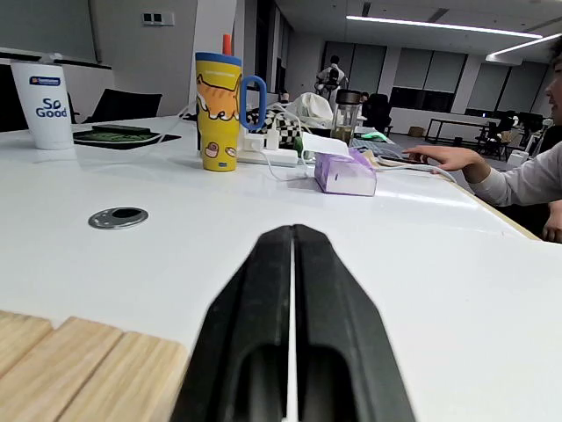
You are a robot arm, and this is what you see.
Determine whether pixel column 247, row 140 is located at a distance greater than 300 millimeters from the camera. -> Yes
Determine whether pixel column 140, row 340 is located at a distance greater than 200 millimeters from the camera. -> No
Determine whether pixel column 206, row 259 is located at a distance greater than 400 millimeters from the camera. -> No
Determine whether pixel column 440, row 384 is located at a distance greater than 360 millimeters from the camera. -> No
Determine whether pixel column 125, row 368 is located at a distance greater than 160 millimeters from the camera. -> No
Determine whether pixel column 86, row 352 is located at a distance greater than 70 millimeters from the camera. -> Yes
